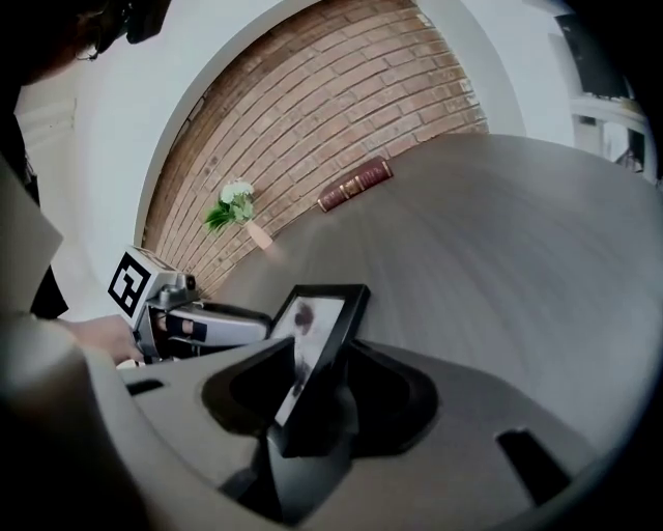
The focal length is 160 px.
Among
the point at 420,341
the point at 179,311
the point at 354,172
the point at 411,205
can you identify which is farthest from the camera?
the point at 354,172

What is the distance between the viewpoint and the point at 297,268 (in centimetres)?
30.3

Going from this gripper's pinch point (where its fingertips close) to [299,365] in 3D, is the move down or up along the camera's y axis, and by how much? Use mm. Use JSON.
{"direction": "down", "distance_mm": 40}

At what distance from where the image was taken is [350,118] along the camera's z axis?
1.403ft

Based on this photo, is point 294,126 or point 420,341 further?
point 294,126

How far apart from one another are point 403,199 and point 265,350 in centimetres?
28.7

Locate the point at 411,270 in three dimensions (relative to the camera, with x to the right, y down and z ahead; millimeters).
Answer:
(88, 6, 141)

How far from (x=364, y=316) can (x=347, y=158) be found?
584 millimetres

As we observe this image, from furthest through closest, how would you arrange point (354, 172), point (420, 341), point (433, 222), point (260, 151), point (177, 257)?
point (177, 257) > point (260, 151) > point (354, 172) > point (433, 222) > point (420, 341)

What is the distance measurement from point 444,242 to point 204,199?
941mm

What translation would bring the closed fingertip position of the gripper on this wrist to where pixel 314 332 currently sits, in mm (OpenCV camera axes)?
(-1, 15, 41)

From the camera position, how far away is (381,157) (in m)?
0.387

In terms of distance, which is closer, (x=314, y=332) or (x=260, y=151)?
(x=314, y=332)

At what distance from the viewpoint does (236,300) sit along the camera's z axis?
404mm

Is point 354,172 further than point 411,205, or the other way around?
point 354,172

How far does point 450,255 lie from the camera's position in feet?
0.403

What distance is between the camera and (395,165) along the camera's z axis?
1.345ft

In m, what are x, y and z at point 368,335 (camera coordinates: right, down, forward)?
(0.039, 0.061, 0.123)

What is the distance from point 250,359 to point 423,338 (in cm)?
11.0

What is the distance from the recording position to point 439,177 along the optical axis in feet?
0.723

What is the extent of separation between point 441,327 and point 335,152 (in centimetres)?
61.9

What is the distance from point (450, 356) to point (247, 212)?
669 mm

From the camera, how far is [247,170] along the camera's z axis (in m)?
0.568

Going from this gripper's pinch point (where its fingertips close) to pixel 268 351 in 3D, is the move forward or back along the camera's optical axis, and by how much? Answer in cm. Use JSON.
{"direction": "back", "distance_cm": 3.3}

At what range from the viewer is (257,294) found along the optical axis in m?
0.338

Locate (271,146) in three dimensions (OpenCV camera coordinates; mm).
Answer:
(-195, -451, 507)

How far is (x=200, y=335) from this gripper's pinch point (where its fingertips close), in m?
0.122
